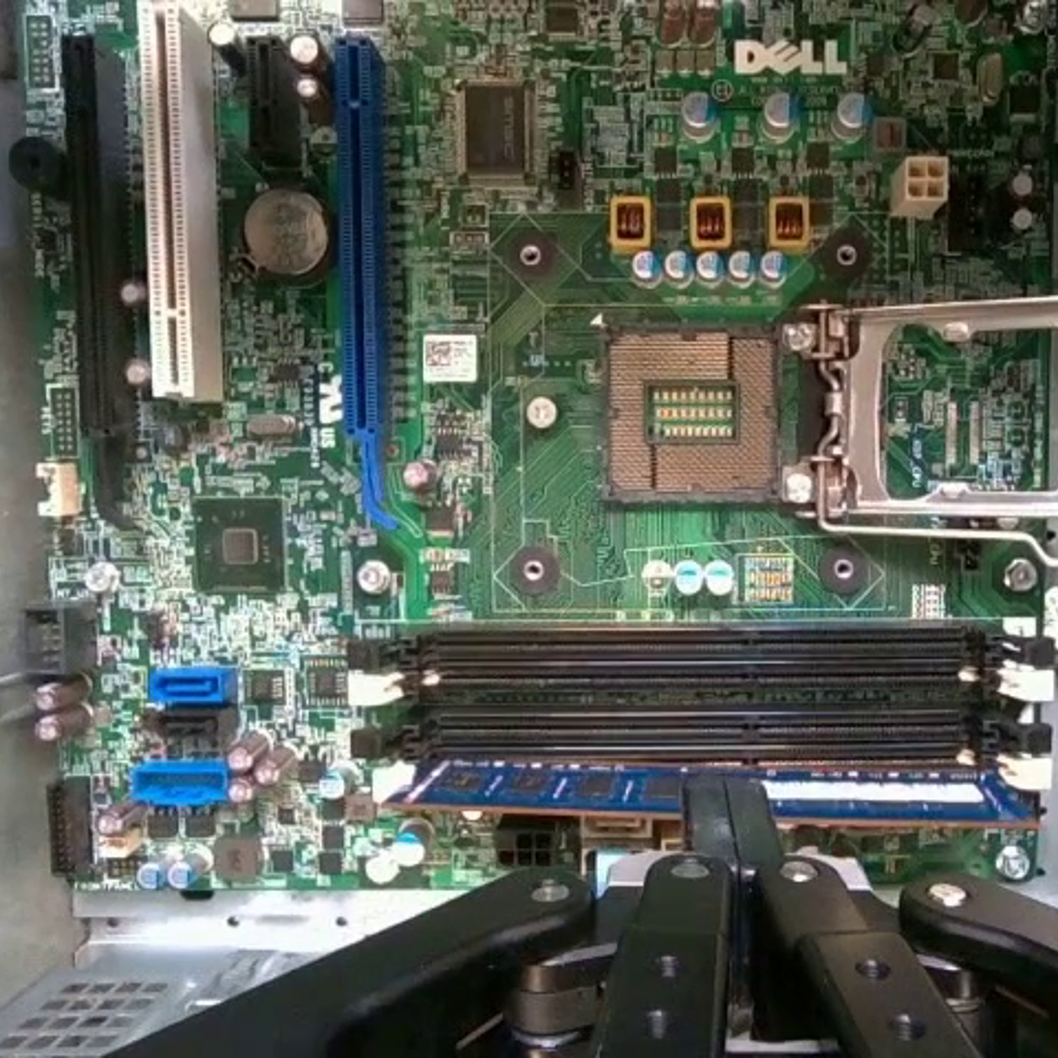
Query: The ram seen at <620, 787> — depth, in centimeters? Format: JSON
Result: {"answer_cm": 19.2}
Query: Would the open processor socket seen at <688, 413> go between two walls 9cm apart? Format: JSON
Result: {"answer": true}
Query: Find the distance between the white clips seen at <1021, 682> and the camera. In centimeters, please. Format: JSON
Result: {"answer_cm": 19.8}
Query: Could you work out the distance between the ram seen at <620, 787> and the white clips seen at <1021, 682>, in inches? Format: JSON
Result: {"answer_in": 3.7}
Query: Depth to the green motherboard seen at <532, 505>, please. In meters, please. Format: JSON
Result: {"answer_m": 0.212}
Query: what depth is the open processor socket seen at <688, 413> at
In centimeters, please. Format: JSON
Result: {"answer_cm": 21.0}
